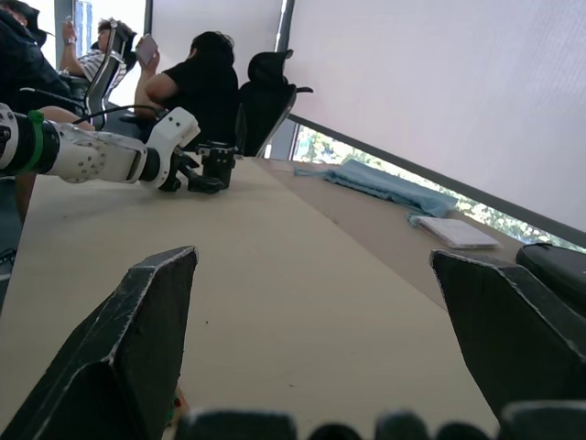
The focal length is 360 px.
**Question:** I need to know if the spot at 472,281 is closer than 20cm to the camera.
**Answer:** yes

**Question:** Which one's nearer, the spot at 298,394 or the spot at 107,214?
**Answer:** Out of the spot at 298,394 and the spot at 107,214, closest to the camera is the spot at 298,394.

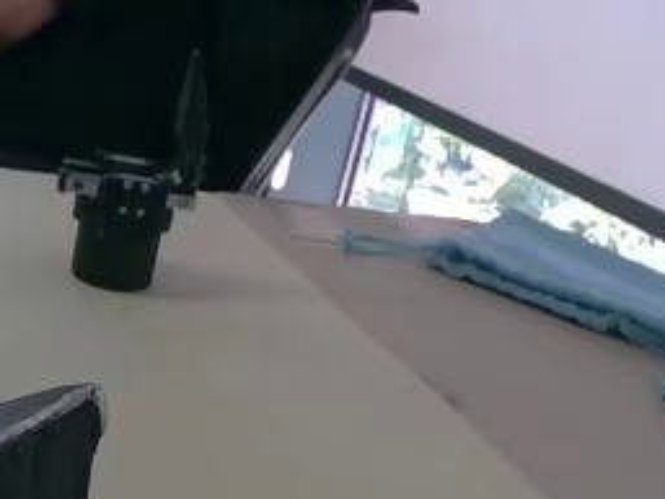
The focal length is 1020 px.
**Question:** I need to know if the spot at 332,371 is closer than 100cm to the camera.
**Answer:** yes

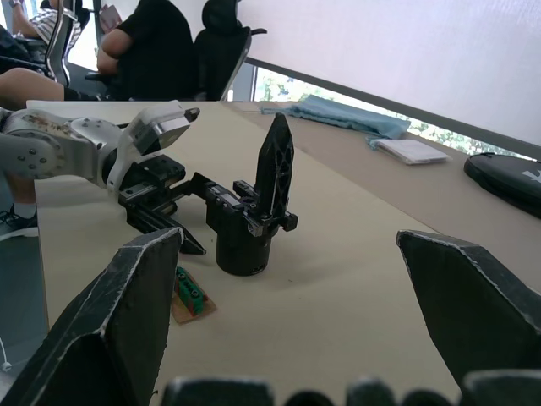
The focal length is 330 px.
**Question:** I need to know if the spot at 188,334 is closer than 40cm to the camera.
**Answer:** yes

